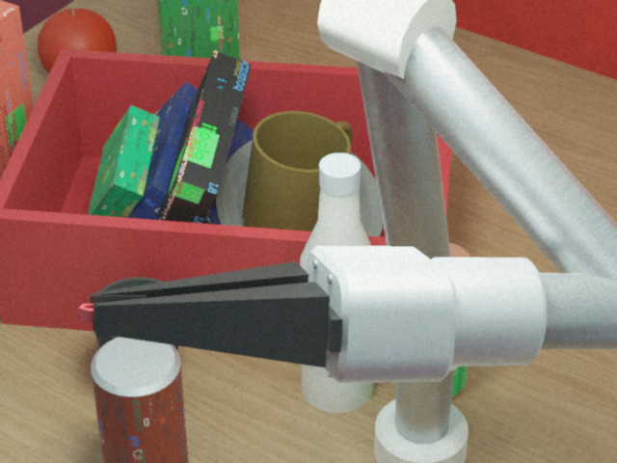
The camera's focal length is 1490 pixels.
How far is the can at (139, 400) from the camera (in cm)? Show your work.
True size ≈ 6.4 cm
Endpoints: (95, 404), (182, 397)
Size in the image = sqrt((182 - 95)^2 + (404 - 397)^2) = 87 px
Distance = focal length * true size / size in the image = 1490 * 6.4 / 87 = 109.6 cm
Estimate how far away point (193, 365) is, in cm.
126.5
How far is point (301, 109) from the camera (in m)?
1.424
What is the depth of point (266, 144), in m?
1.307
